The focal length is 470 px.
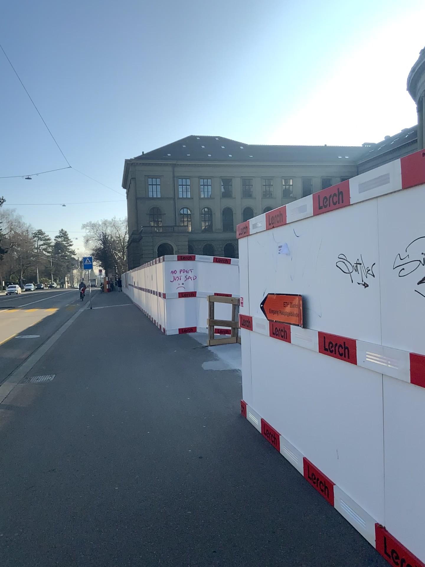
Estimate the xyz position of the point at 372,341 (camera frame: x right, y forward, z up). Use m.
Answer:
(0.89, 2.62, -0.35)

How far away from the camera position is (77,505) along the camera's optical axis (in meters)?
3.24

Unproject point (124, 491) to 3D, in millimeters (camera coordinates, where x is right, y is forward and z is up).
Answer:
(-632, 3396, -1547)

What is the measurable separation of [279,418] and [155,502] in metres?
1.42

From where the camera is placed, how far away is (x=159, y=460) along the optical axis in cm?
392

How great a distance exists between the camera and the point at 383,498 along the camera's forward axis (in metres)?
2.51

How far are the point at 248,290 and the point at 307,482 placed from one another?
2.01 meters

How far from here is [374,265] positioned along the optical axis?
258 cm

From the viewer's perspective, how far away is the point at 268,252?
4.48 meters

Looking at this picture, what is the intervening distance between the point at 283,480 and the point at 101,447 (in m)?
1.71

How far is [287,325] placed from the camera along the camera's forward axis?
12.5 feet

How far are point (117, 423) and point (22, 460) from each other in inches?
40.7

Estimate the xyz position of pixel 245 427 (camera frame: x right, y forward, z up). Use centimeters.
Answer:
(34, 467, -149)

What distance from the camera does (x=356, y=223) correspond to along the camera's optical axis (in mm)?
2746

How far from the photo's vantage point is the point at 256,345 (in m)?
4.73

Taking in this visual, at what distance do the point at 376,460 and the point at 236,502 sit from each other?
107cm

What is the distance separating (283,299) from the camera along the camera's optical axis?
387 cm

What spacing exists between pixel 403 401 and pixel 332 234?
3.78ft
